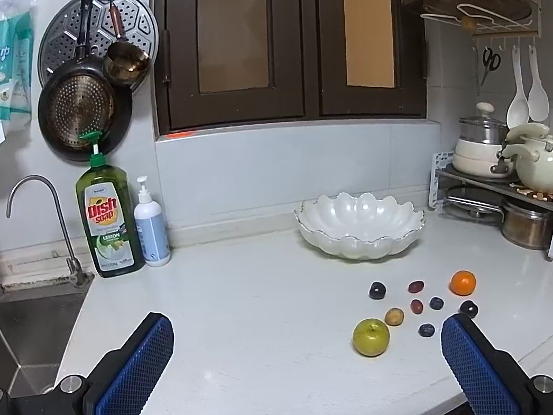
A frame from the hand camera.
From the look of it, the dish soap bottle at (x=103, y=186) is 534 millimetres from the camera.
In this image, the depth of the white scalloped bowl is roughly 789 millimetres.
A gripper closing on the green apple at (x=370, y=337) needs an opening of about 47 millimetres.
The z-distance from the camera to the green apple at (x=370, y=337) is 383 millimetres.
